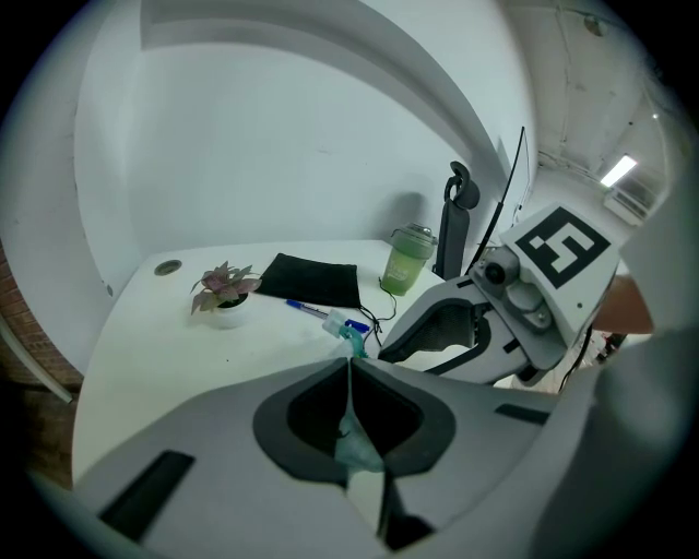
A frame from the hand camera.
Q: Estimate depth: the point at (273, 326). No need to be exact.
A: 22 centimetres
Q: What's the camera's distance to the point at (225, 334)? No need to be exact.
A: 19 centimetres
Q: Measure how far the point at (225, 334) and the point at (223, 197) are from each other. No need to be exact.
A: 39 centimetres
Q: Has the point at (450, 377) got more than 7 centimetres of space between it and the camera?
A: Yes
